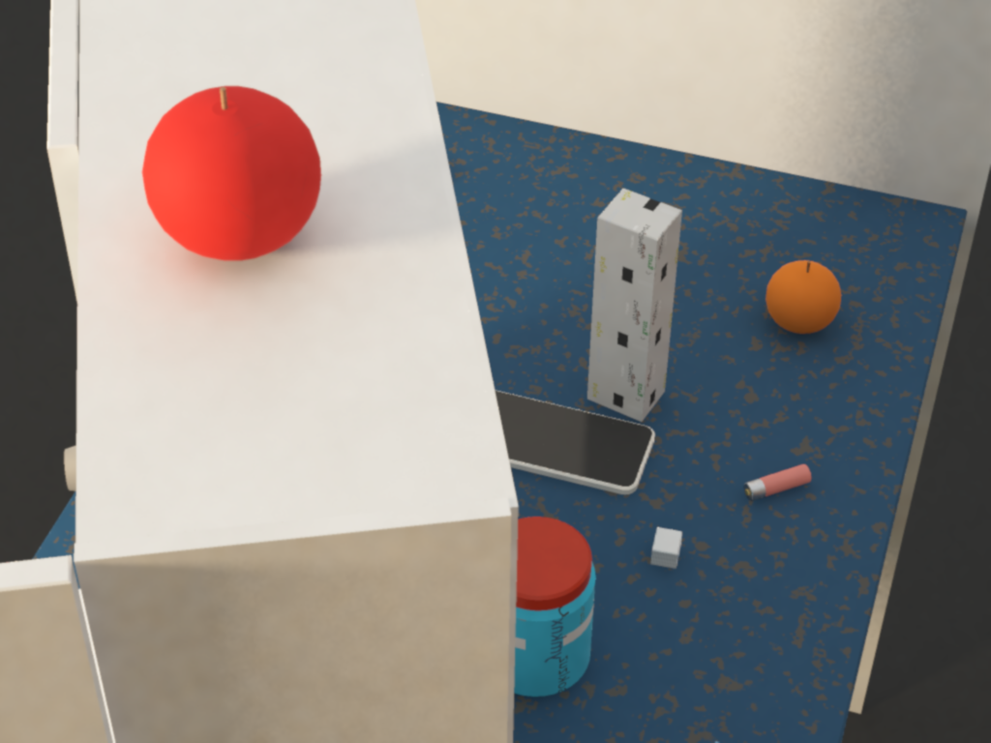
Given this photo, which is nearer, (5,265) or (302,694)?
(302,694)

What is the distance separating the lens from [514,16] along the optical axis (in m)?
1.718

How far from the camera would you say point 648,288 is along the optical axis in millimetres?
1425

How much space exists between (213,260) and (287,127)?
7.5cm

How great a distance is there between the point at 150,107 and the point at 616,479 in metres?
0.609

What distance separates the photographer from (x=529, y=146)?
1.765m

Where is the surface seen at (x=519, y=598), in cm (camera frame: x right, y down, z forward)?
(1.5, 14.6, 126.5)

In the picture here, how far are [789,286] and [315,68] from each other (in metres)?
0.667

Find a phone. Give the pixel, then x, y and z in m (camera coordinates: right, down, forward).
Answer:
[574,443], at (0.060, 0.055, 1.495)

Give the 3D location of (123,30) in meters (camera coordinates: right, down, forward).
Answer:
(-0.191, -0.175, 1.005)

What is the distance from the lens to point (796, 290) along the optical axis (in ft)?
5.108

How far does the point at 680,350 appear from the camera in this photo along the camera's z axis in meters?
1.580

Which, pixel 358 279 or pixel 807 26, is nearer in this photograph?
pixel 358 279

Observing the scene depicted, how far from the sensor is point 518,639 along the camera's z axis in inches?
50.81

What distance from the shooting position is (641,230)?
1.397m

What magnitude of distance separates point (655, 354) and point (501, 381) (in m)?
0.135

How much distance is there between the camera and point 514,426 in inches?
59.35

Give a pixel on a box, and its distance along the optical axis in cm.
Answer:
(633, 303), 144.4 cm

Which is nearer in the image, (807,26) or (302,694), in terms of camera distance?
(302,694)
